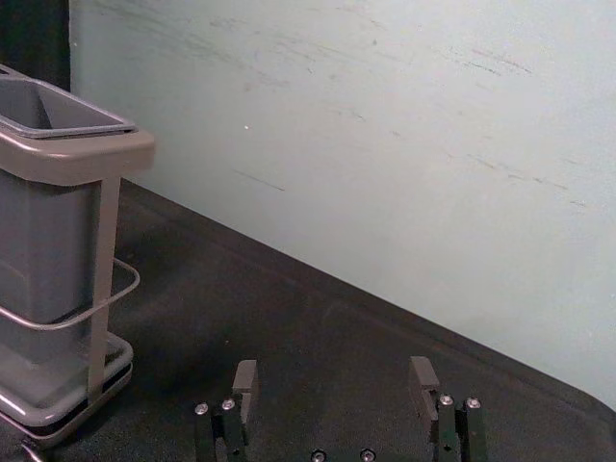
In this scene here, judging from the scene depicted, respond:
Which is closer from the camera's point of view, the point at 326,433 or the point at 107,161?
the point at 107,161

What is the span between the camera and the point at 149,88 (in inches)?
29.59

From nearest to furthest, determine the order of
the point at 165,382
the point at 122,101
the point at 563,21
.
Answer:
the point at 165,382
the point at 563,21
the point at 122,101

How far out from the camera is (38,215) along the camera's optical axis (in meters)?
0.14

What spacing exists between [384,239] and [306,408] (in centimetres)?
47.6

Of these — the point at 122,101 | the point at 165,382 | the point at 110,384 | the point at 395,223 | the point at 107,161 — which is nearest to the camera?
the point at 107,161

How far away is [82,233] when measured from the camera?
16.4 cm

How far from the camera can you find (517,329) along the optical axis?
2.246ft

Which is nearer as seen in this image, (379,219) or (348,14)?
(348,14)

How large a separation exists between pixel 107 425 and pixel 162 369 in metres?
0.05

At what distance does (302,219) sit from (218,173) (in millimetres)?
198

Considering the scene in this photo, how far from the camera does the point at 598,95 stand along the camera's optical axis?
1.743ft

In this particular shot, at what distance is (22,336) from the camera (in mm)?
174

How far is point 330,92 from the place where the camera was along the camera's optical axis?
648mm

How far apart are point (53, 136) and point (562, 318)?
766 millimetres

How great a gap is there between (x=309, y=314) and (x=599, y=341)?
586 millimetres

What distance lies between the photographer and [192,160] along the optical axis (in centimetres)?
77.9

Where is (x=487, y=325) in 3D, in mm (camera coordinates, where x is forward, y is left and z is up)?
(700, -335, -175)

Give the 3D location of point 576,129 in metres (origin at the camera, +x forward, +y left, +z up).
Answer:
(0.553, -0.396, 0.151)

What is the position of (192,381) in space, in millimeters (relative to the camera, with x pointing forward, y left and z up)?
(258, 78, -103)

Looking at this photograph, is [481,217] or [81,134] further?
[481,217]

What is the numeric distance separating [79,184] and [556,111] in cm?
63.1

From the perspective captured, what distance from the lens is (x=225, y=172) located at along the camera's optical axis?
0.77 metres
